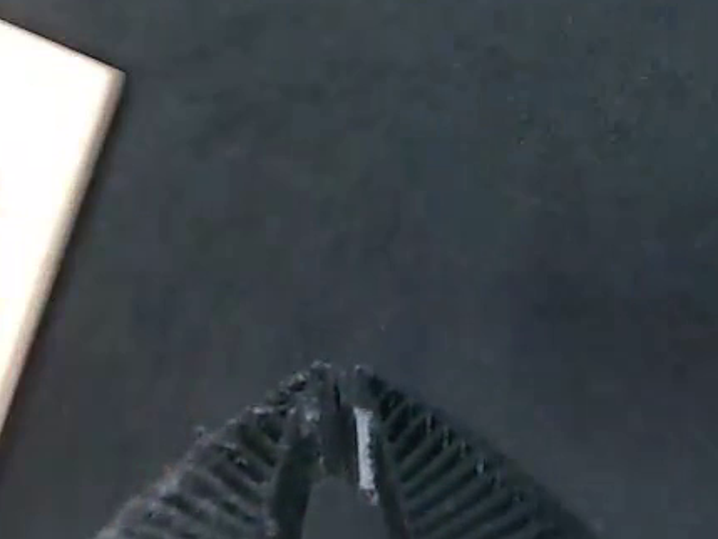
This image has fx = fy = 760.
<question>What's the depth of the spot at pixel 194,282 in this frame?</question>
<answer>~18.8 cm</answer>
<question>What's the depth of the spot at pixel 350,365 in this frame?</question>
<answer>~19.1 cm</answer>
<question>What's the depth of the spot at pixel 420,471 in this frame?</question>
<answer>~10.3 cm</answer>
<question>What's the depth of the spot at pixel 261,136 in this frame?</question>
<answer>~18.2 cm</answer>
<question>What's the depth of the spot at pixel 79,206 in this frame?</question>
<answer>~18.5 cm</answer>
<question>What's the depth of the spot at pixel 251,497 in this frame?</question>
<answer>~9.8 cm</answer>
